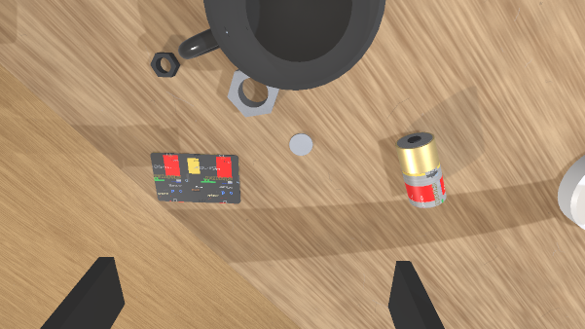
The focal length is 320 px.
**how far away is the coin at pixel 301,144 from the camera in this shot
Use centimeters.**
30.3 cm from the camera.

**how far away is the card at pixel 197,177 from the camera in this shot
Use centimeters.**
I'd say 32.3 cm.

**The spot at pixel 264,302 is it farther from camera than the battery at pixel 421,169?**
yes

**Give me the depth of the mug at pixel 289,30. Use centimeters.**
The mug at pixel 289,30 sits about 26.1 cm away.

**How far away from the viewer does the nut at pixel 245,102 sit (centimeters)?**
Maybe 27.6 cm.

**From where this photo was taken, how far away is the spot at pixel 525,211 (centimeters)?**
It's about 32.5 cm away.

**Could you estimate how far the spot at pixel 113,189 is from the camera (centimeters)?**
135.9 cm or so.

